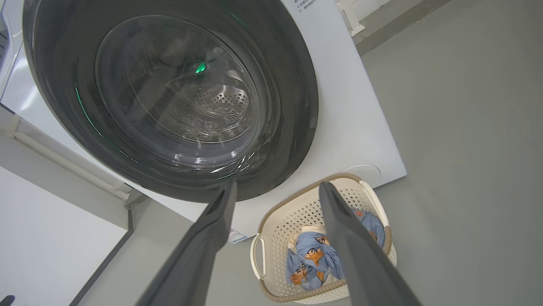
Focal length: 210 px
Operator: Which sits further from the lens, the spot at <425, 90> or the spot at <404, 271>? Answer in JSON.
Robot: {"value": "spot at <425, 90>"}
Operator: If you measured straight from the spot at <222, 16> to the spot at <404, 271> with a ruler, what would you get? Answer in meters. A rough figure will do. Answer in JSON.
Robot: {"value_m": 0.53}
Operator: The spot at <199, 166> is how far from the camera? Answer in meters. A rough figure will do. Answer in JSON.
Robot: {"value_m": 0.48}
Operator: Where along the depth axis is the spot at <51, 41>, counting from the camera? Answer in meters. A rough figure will do. Answer in JSON.
Robot: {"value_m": 0.28}
